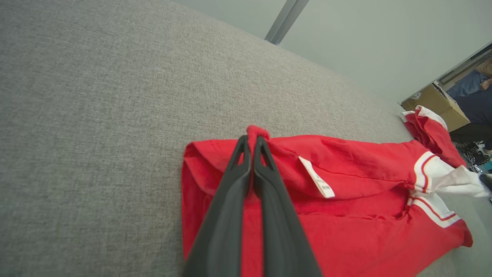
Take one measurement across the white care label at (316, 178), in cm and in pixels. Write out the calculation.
Actual size ≈ 4.2 cm
Endpoints: (299, 156), (331, 197)
Apparent size = √((331 − 299)² + (197 − 156)²) = 52 px
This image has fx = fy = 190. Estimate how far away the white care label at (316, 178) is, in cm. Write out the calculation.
Depth = focal length × actual size ÷ apparent size = 190 × 4.2 ÷ 52 = 15.3 cm
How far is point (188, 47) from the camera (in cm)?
20.8
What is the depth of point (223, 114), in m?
0.177
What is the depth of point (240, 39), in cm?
28.1
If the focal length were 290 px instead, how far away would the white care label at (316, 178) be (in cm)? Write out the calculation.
Depth = focal length × actual size ÷ apparent size = 290 × 4.2 ÷ 52 = 23.4 cm
